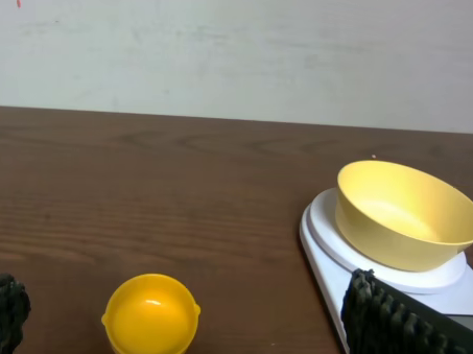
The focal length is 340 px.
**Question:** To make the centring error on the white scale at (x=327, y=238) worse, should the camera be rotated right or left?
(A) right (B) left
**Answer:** B

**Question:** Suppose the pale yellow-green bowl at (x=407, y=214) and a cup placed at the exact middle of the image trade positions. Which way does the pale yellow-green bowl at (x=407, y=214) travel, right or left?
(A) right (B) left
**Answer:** B

